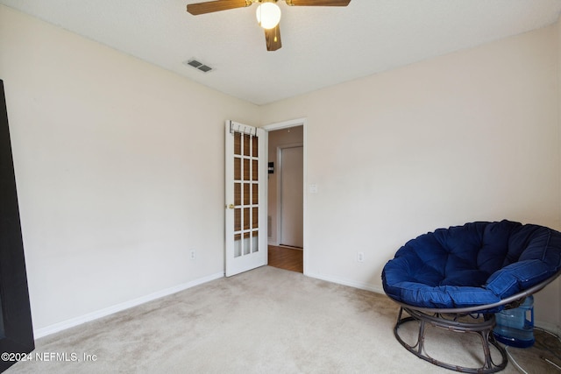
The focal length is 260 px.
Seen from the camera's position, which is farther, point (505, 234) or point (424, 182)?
point (424, 182)

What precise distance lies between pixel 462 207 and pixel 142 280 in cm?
326

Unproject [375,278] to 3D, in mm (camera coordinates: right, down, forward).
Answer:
(1092, 1046, 3002)

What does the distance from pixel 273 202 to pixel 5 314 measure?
4.18 metres

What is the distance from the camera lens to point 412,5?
1.90 m

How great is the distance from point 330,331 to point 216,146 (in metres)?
2.52

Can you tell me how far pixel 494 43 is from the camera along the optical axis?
2.36 m

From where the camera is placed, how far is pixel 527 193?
2.22 m

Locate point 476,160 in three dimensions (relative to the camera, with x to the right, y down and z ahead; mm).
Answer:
(1827, -245, 2439)

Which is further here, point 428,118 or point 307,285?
point 307,285

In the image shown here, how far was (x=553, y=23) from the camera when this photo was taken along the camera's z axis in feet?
6.95

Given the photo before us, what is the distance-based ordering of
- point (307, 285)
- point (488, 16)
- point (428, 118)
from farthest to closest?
1. point (307, 285)
2. point (428, 118)
3. point (488, 16)

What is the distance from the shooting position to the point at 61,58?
218 centimetres

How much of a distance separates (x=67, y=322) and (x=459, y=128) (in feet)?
12.8

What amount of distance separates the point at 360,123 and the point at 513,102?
1368 millimetres

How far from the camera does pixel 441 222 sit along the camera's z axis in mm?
2600

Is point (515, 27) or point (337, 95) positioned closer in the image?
point (515, 27)

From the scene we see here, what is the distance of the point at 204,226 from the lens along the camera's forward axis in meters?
3.33

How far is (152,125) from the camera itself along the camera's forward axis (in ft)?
9.18

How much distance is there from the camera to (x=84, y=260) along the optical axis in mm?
2291

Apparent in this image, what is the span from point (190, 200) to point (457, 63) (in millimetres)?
3173

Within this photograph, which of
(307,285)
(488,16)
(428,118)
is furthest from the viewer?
(307,285)

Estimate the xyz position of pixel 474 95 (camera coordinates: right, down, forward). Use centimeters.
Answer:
(182, -86, 245)
